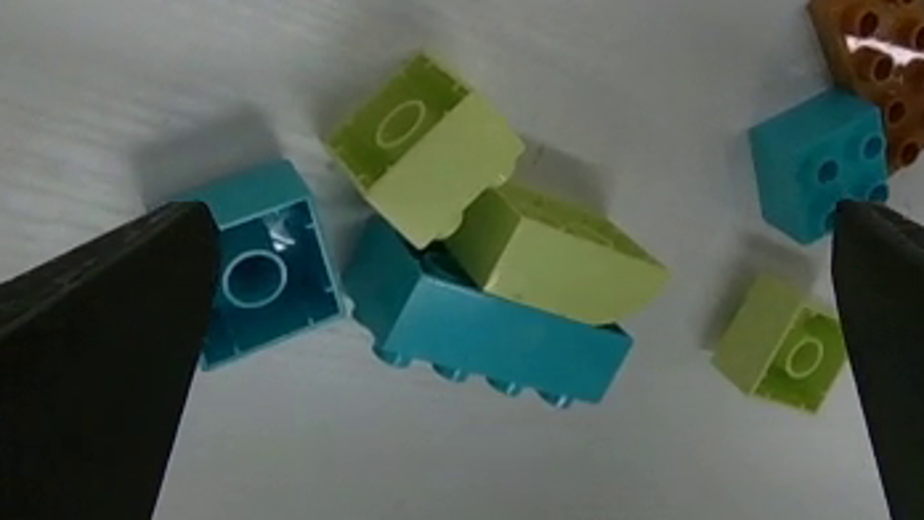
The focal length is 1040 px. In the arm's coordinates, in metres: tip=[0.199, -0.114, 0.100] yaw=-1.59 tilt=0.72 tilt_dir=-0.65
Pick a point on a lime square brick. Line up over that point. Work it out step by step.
Lime square brick: pixel (428, 141)
Going straight down, the gripper lands at: (334, 65)
Gap right in the picture: about 0.010 m
Gap up in the picture: about -0.010 m
Picture right, in the arm's axes = (cos(yaw), sin(yaw)) = (cos(-1.59), sin(-1.59)) = (-0.019, -1.000)
Picture up, in the arm's axes = (-sin(yaw), cos(yaw)) = (1.000, -0.019)
Move = gap right * picture right + gap up * picture up = 0.010 * (-0.019, -1.000) + (-0.010) * (1.000, -0.019) = (-0.010, -0.010) m
Goal = tip + move = (0.199, -0.114) + (-0.010, -0.010) = (0.189, -0.124) m
Length of the move = sqrt((-0.010)^2 + (-0.010)^2) = 0.014 m
Lined up before the move (within 0.02 m)? 0.014 < 0.02, so yes
